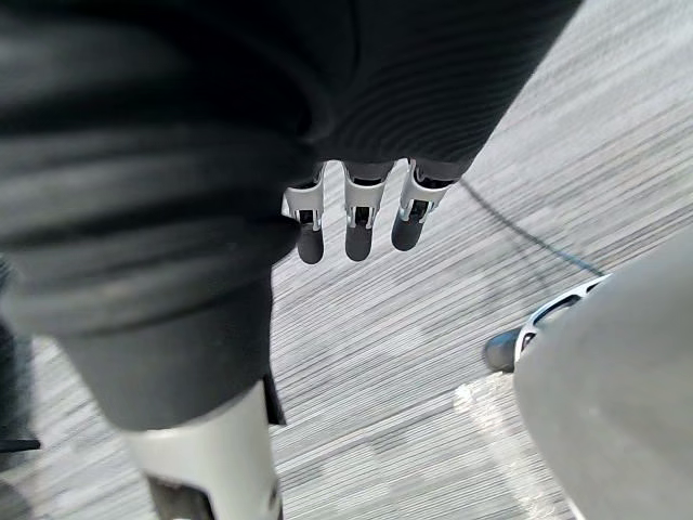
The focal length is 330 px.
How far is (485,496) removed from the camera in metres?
0.524

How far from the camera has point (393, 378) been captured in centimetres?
59.2

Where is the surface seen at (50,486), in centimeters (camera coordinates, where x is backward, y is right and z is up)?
(-99.4, -88.9, -66.2)

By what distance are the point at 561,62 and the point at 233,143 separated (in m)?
0.682

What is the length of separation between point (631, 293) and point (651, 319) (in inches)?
0.71

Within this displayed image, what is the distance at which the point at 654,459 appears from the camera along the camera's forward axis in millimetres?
143

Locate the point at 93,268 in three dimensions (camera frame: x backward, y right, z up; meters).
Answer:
(-0.043, -0.032, 0.001)

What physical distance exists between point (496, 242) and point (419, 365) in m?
0.246

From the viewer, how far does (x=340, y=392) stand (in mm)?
631

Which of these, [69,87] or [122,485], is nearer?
[69,87]

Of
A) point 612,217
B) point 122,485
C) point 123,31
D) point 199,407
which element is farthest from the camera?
point 122,485

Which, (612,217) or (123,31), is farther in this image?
(612,217)

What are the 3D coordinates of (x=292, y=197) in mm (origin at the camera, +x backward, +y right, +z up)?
(-116, -16, 27)

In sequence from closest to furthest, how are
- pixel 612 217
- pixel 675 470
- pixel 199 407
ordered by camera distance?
pixel 199 407
pixel 675 470
pixel 612 217

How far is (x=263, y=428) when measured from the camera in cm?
6.6

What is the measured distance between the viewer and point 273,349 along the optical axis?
0.697 meters

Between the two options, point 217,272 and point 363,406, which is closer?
point 217,272

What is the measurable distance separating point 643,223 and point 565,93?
232mm

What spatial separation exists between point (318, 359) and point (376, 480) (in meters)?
0.239

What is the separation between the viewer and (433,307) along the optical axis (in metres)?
0.571

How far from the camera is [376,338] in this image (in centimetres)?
60.8

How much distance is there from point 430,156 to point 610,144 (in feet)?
1.933

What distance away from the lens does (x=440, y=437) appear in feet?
1.824
